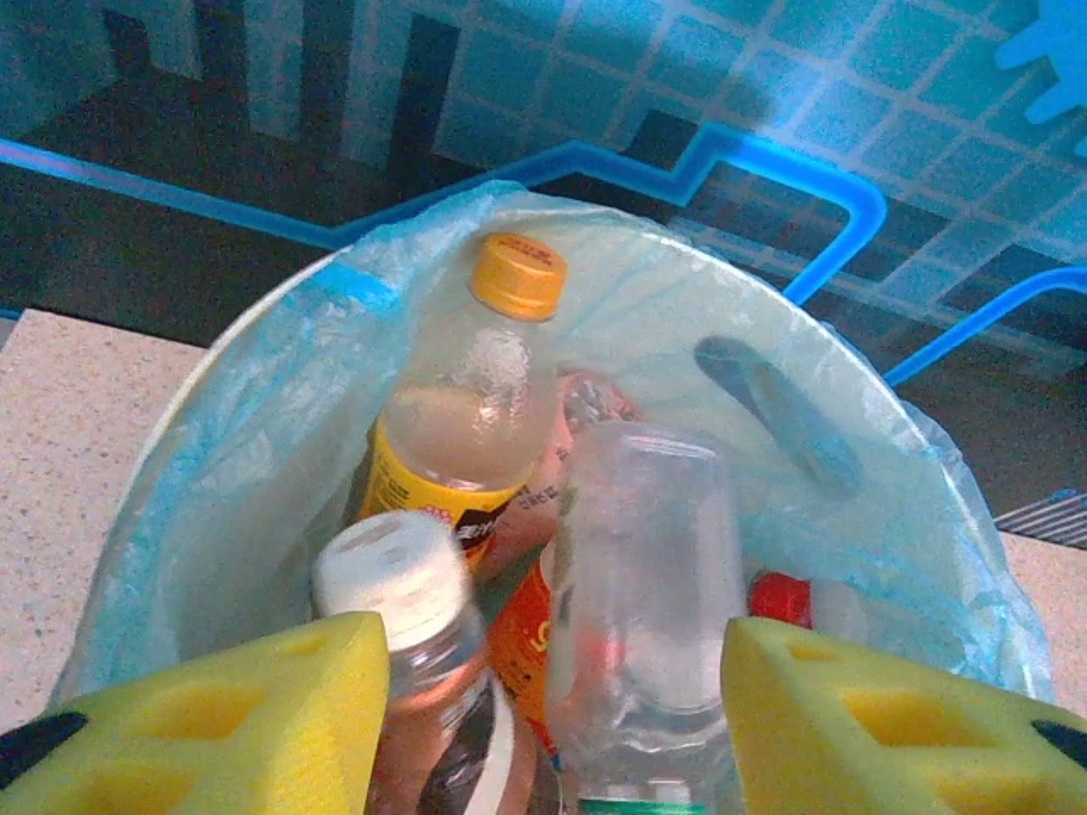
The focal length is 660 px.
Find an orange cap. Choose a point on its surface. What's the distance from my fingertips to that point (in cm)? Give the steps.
Where the fingertips would meet: at (552, 649), depth ≈ 9.3 cm
Orange cap: at (518, 275), depth ≈ 20.9 cm
Ahead = object depth − fingertip depth = 20.9 − 9.3 = 11.6 cm
Right of the fingertips ≈ -0.9 cm
Down from the fingertips ≈ -7.5 cm
Distance = √(ahead² + right² + down²) = √(11.6² + (-0.9)² + (-7.5)²) = 13.8 cm
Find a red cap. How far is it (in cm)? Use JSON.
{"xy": [778, 595], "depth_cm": 26.4}
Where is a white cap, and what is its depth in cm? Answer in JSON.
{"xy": [394, 564], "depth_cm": 14.7}
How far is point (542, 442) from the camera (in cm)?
26.1
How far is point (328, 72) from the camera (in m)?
0.289
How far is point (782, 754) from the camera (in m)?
0.070
